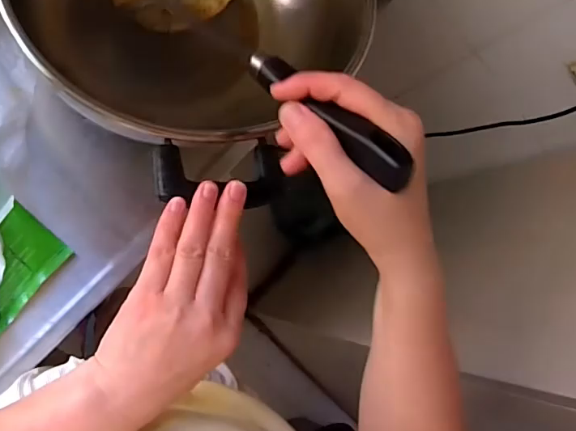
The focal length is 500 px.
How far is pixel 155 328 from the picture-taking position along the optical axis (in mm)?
286

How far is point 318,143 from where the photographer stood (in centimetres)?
27.5

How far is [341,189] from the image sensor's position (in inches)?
10.98

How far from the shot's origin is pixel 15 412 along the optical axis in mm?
267

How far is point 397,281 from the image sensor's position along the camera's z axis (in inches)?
12.10

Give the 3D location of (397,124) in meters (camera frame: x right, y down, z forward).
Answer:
(0.062, -0.049, 0.272)

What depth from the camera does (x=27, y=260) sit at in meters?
0.48

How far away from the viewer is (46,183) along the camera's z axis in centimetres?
50.5

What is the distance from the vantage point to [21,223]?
1.561ft

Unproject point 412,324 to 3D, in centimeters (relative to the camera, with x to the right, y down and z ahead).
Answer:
(8.4, 7.0, 31.4)

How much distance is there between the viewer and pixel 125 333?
0.957 ft
